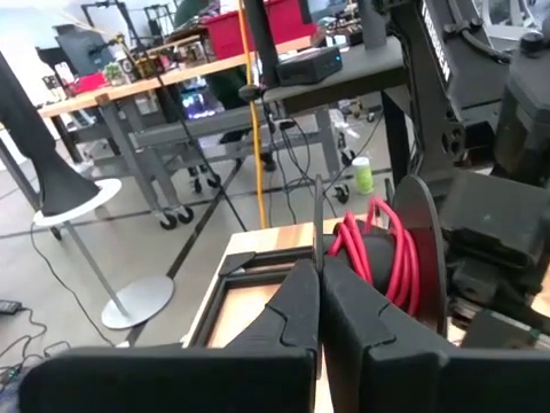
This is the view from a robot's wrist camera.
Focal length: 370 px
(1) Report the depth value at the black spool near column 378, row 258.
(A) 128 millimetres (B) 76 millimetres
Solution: A
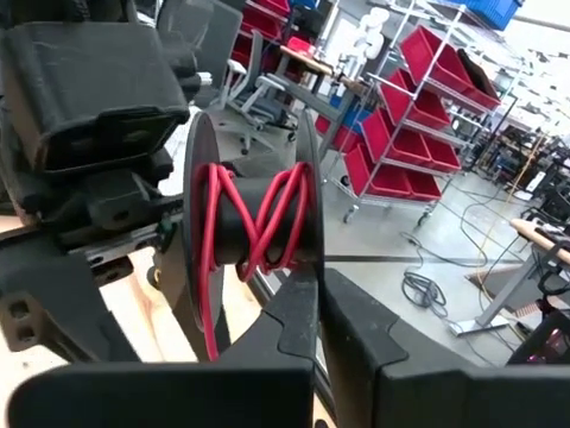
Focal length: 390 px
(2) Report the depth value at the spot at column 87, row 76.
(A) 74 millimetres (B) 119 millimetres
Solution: B
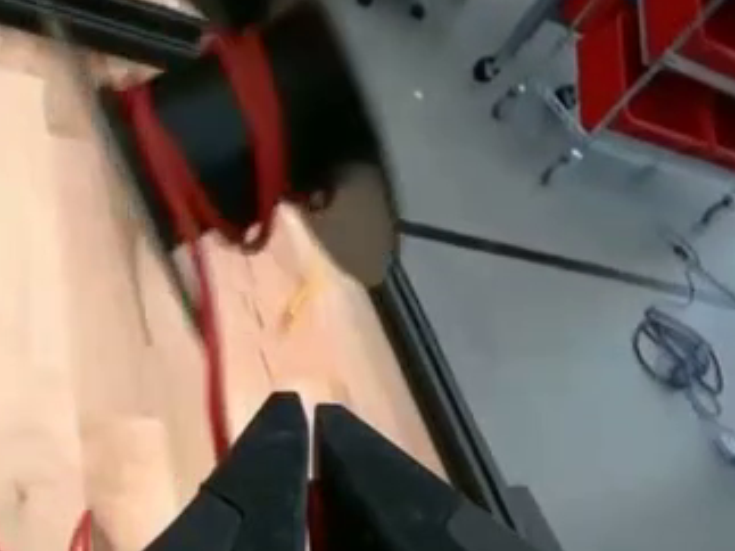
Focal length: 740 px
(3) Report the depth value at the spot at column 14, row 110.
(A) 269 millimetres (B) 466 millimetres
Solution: B
